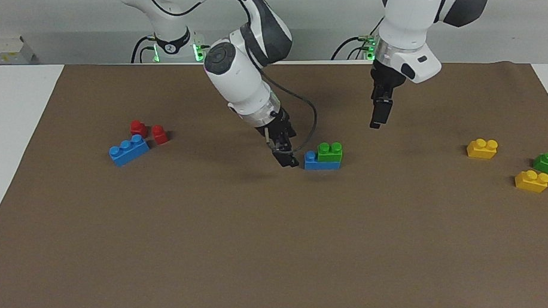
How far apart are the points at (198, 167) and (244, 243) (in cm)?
25.3
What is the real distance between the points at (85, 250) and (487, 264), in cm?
94.8
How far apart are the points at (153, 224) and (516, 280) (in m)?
0.87
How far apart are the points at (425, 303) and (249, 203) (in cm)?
46.6
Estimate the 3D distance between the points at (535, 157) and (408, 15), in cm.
70.8
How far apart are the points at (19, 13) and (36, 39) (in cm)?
15.3
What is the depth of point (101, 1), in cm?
173.0
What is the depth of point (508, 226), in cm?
91.9
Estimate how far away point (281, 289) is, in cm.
82.6
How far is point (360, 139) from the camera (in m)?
1.07
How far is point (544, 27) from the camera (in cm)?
197.2
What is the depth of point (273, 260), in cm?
86.1
